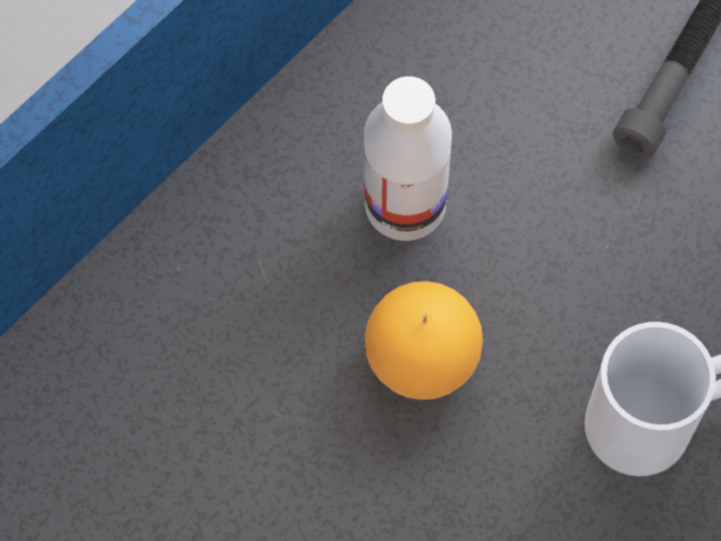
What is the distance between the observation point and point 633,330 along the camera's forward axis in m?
1.094

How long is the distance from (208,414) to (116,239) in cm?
13.4

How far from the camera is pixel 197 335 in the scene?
1196 millimetres

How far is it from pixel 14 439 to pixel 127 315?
0.105 meters

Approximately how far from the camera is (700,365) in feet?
3.612

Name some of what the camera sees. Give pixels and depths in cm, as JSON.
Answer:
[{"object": "bottle", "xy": [406, 161], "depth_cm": 111.9}]

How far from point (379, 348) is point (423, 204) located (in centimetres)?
9.9

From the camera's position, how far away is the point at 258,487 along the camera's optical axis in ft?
3.800

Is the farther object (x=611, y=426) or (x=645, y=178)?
(x=645, y=178)

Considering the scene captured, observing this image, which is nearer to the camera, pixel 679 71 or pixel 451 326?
pixel 451 326

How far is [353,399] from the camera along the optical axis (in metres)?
1.179

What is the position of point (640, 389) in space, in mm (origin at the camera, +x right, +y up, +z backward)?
(174, -74, -1176)

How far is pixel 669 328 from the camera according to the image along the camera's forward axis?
109.4cm

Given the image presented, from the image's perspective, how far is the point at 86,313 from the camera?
1.202 m

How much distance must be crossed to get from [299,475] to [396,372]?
0.092 metres

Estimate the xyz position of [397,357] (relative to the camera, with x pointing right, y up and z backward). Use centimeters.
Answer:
(2.2, -5.2, -112.8)

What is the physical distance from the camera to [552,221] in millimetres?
1223
